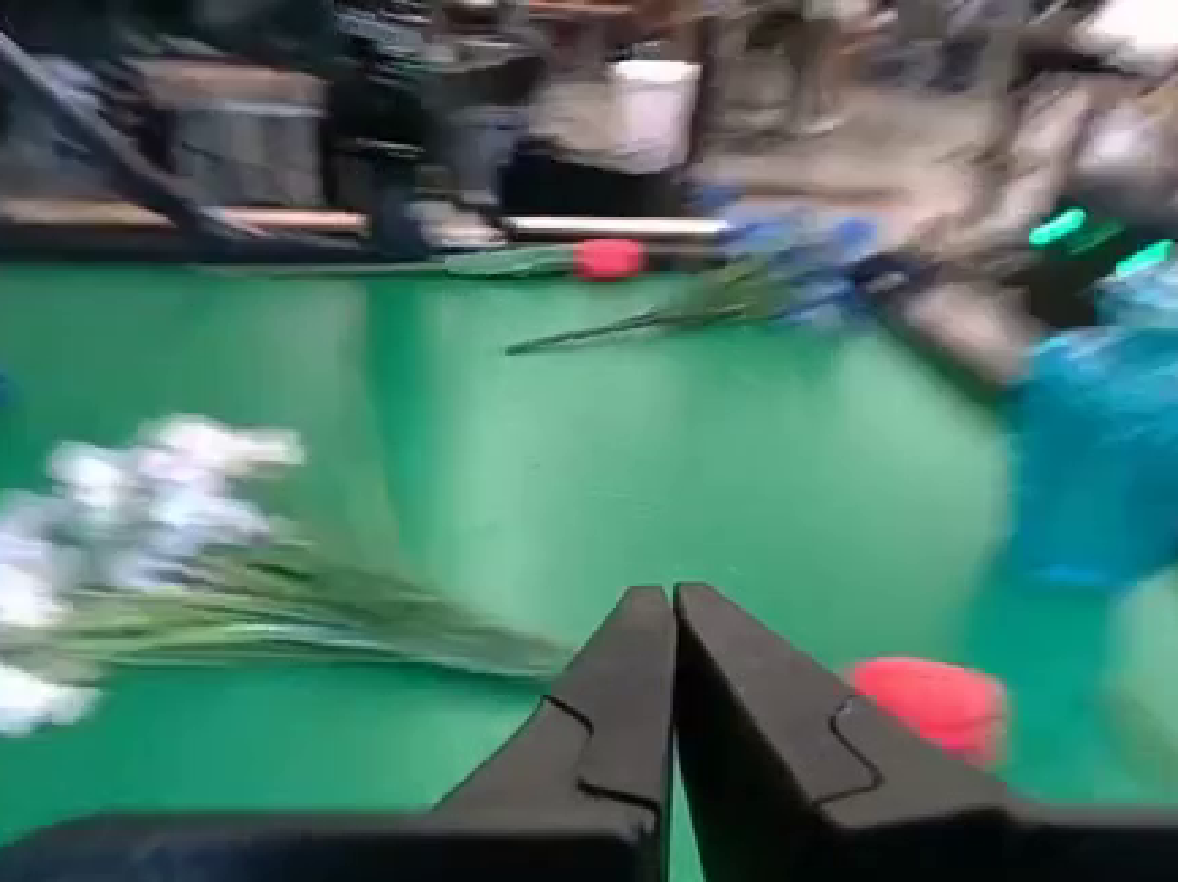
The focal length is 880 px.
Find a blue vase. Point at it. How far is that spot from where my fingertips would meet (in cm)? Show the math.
Where the fingertips would meet: at (655, 632), depth ≈ 10.9 cm
Blue vase: at (1144, 424), depth ≈ 33.6 cm
Ahead = object depth - fingertip depth = 33.6 - 10.9 = 22.7 cm
Right of the fingertips ≈ 21.0 cm
Down from the fingertips ≈ -4.1 cm
Distance = sqrt(ahead^2 + right^2 + down^2) = sqrt(22.7^2 + 21.0^2 + (-4.1)^2) = 31.2 cm
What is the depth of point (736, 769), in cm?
7.8
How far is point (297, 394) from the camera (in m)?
0.487
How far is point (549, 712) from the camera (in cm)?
7.1
